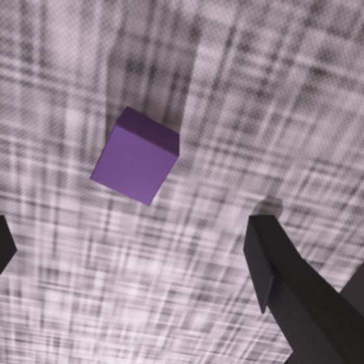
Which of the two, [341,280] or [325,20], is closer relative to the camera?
[325,20]

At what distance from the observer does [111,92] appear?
14.0cm

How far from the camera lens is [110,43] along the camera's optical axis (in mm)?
129

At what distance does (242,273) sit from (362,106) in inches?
5.11

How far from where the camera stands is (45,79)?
0.137 metres

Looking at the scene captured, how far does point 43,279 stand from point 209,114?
0.551 feet

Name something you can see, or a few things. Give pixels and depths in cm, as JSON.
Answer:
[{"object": "block", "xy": [137, 156], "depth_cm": 12.3}]

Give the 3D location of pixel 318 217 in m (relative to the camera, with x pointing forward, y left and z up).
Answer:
(0.177, -0.087, -0.022)

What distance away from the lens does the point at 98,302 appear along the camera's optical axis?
215mm

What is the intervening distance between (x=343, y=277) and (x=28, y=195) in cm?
22.3

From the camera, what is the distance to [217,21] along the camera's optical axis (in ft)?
0.411

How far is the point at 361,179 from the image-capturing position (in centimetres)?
16.5

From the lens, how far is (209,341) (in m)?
0.240

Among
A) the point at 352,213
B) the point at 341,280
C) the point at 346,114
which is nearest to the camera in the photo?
the point at 346,114

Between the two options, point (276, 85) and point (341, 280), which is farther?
point (341, 280)

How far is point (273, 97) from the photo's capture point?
5.57 inches

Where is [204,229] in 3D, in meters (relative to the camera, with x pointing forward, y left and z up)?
(0.182, -0.015, -0.031)

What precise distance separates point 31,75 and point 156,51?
62 mm
